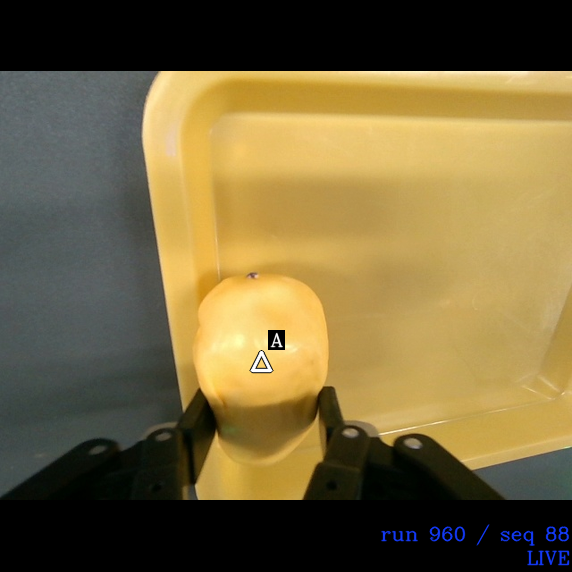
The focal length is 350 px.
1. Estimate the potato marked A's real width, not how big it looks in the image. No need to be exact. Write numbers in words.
five centimetres
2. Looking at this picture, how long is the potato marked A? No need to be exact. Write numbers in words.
eight centimetres
